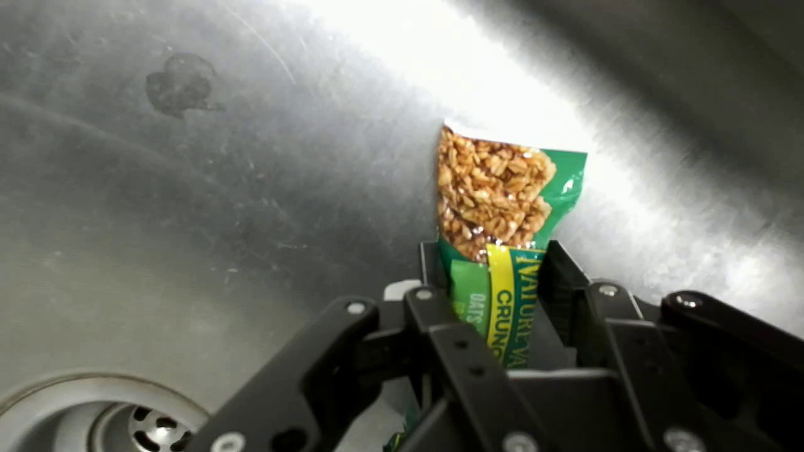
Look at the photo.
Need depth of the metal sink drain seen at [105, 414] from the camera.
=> 225 millimeters.
